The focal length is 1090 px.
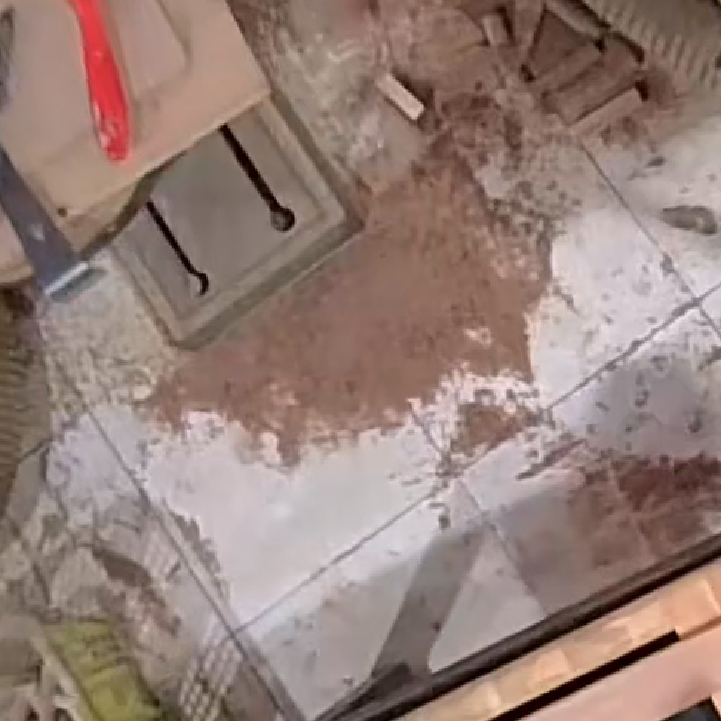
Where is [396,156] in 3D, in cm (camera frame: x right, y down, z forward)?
(4.1, -20.7, 113.5)

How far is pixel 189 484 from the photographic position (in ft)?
3.916

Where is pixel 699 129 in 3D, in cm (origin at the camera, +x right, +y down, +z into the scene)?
(33.4, -22.6, 105.3)

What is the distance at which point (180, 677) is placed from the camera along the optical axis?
1175 mm

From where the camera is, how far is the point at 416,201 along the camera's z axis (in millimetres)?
1125

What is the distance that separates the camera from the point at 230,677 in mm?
1167

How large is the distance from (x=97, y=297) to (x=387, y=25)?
16.81 inches

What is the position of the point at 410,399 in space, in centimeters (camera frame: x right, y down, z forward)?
(5.4, 4.2, 112.0)

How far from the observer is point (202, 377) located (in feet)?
3.898

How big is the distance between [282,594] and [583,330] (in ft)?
1.376

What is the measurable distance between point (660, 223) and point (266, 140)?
40.2 centimetres

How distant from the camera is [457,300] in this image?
1.113 m

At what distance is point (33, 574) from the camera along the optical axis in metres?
1.244

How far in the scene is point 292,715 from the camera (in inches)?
44.54

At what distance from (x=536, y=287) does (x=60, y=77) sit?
0.510 m

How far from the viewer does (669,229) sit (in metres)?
1.059

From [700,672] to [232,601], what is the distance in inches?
24.90

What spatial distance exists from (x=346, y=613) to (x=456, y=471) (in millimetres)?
190
